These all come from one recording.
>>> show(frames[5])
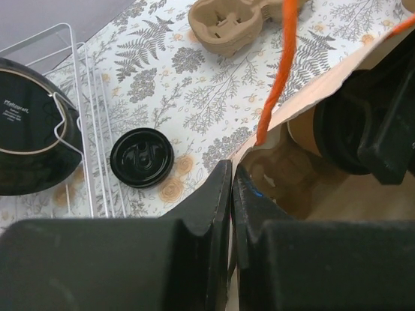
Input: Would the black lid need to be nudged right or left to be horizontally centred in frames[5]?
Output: right
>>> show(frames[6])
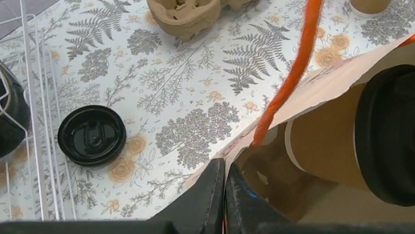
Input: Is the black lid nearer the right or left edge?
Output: left
